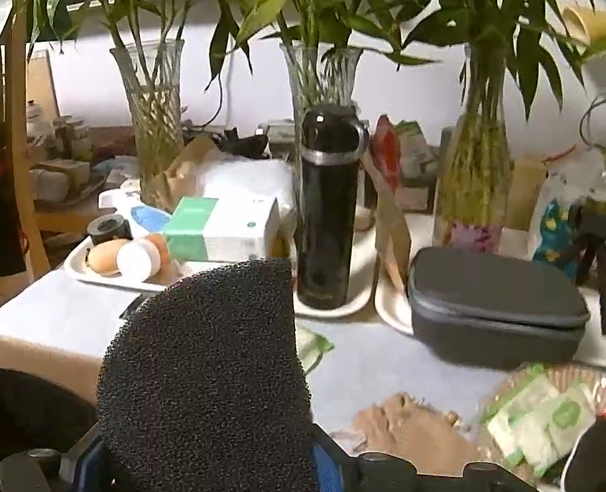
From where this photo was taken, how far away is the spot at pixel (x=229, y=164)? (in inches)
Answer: 30.9 inches
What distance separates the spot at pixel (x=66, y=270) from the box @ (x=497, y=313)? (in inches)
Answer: 22.1 inches
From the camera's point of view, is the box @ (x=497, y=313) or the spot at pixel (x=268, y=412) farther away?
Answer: The box @ (x=497, y=313)
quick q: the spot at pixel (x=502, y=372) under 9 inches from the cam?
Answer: No
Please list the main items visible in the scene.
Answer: Glass vases with green plants, a flask, a zippered case, a carton, white trays and small packets are visible.
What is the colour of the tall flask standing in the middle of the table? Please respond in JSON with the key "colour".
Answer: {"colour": "black"}
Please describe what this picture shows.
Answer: The picture shows a cluttered table seen from a gripper-mounted camera, with leafy stems in glass vases standing behind an assortment of household items.
